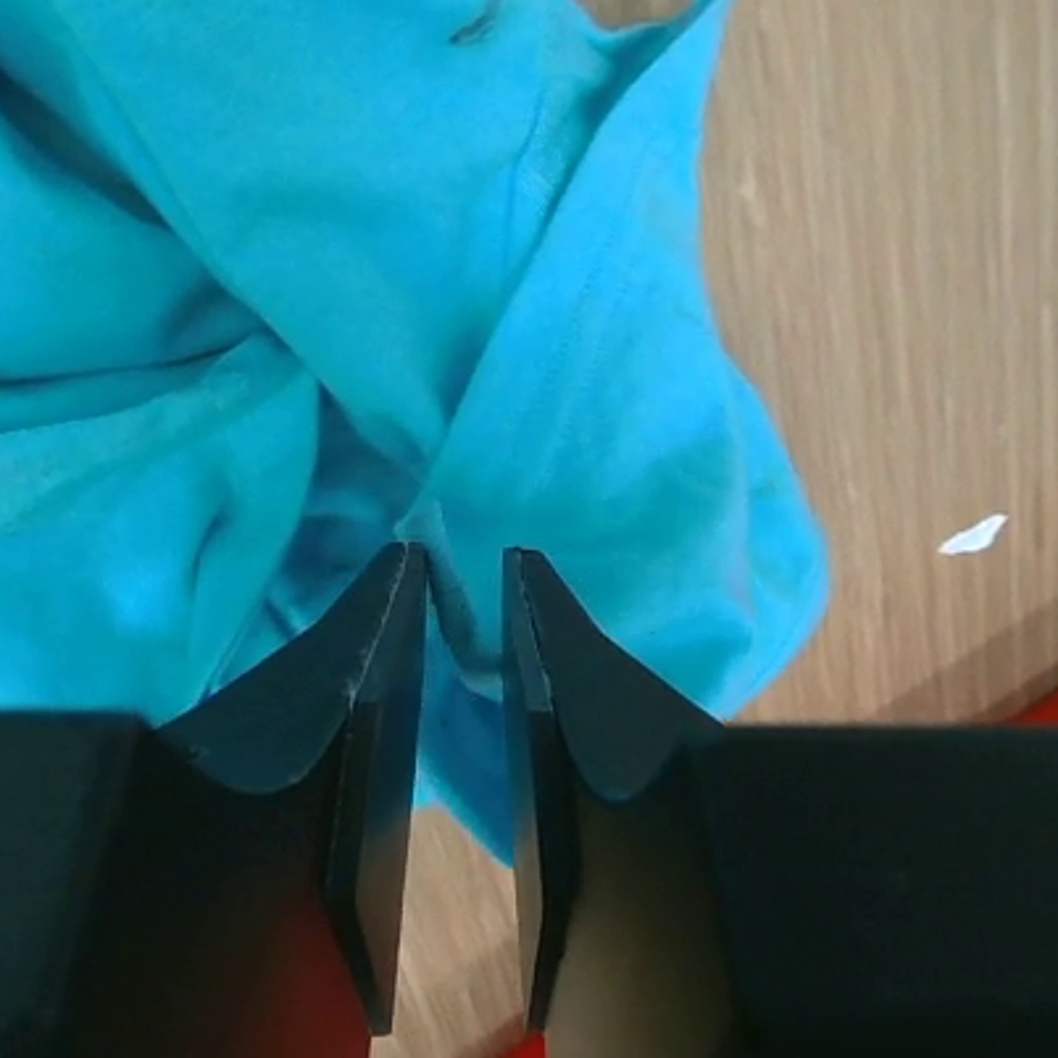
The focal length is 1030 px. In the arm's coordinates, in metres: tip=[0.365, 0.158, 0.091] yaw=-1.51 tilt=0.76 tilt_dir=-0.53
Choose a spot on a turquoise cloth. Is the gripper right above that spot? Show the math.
Turquoise cloth: at (151, 211)
Where the gripper would land: (418, 541)
Offset right in the image ~ -0.029 m
Offset up in the image ~ 0.049 m
Image right, in the arm's axes = (cos(yaw), sin(yaw)) = (cos(-1.51), sin(-1.51)) = (0.061, -0.998)
Image up, in the arm's axes = (-sin(yaw), cos(yaw)) = (0.998, 0.061)
Move = offset right * image right + offset up * image up = -0.029 * (0.061, -0.998) + 0.049 * (0.998, 0.061) = (0.047, 0.032) m
New position = tip + move = (0.365, 0.158) + (0.047, 0.032) = (0.412, 0.190) m
Length of the move = sqrt(0.047**2 + 0.032**2) = 0.057 m
Lined up (within 0.02 m)? 0.057 >= 0.02, so no
